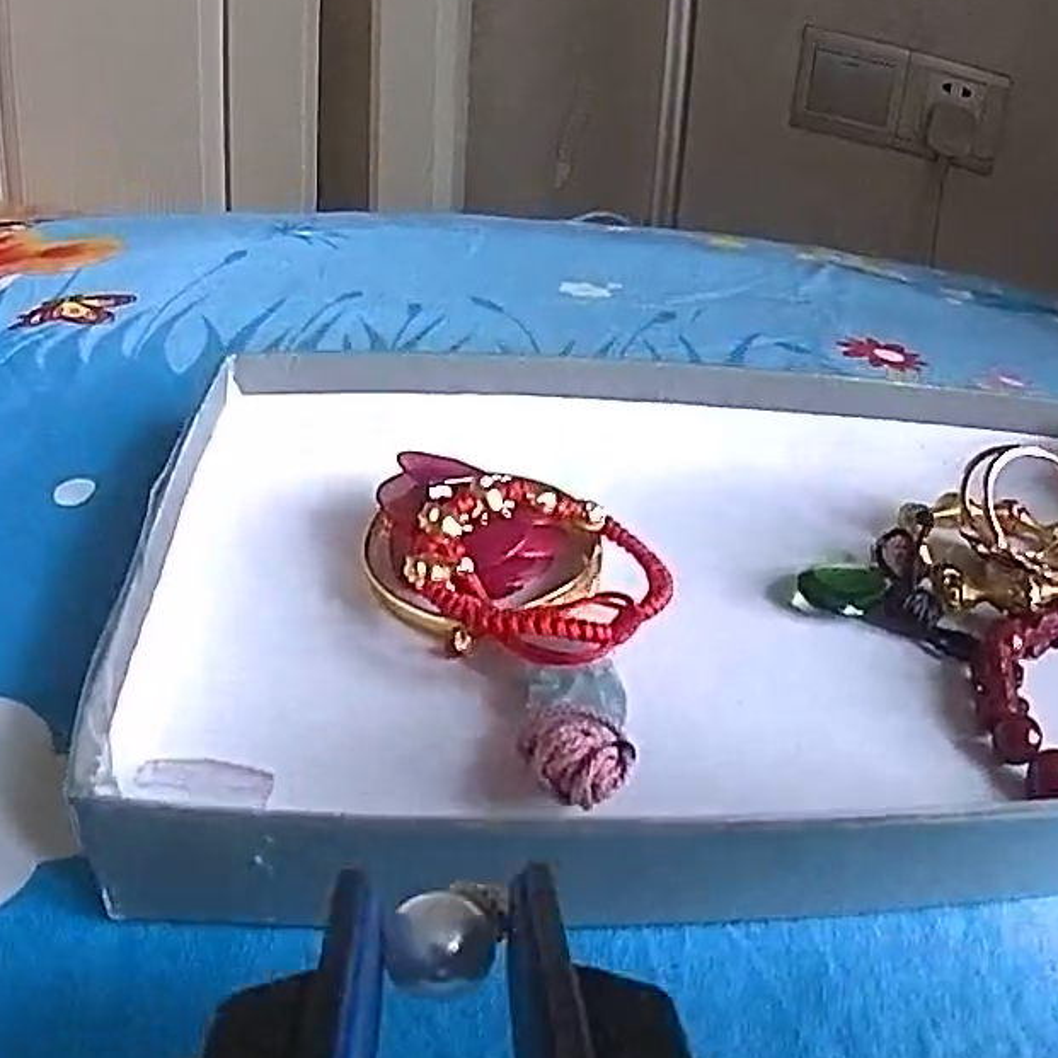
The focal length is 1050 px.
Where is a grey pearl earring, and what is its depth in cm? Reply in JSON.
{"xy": [435, 941], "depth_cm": 12.2}
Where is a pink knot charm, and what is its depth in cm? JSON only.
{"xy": [580, 753], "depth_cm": 19.0}
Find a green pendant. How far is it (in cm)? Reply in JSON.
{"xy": [827, 592], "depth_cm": 25.0}
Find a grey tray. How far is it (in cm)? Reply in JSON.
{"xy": [622, 847], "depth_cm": 16.5}
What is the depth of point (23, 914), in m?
0.181
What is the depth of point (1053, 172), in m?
0.702
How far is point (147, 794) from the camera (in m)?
0.159
